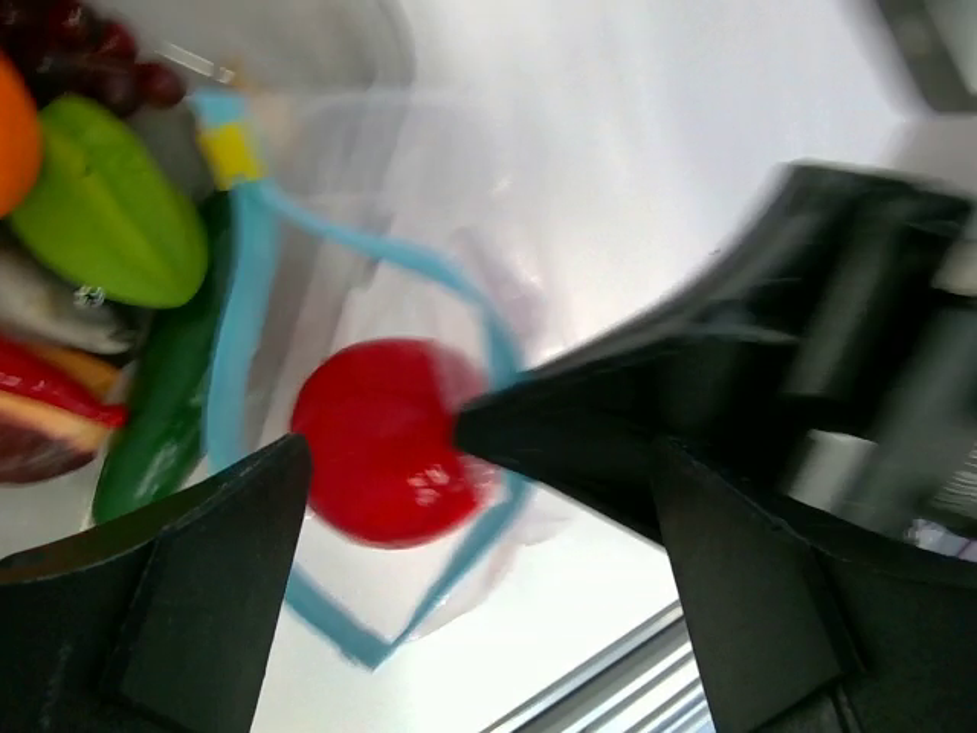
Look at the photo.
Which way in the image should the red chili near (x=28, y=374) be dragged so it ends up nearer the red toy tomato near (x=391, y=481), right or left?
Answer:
right
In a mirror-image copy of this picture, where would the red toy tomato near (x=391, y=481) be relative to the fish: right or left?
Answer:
left
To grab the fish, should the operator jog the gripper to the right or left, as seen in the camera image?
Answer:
left
